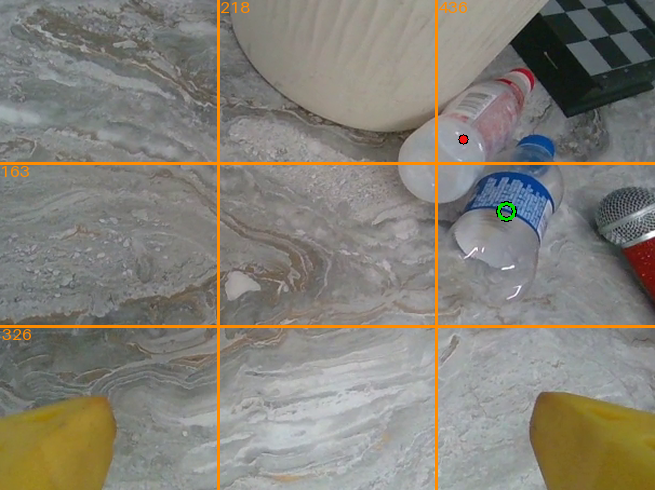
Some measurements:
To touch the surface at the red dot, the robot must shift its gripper ten centimetres to the right, two centimetres up and twenty-two centimetres forward.
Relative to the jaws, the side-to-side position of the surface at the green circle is twelve centimetres to the right.
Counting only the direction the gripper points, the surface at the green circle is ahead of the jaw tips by twenty centimetres.
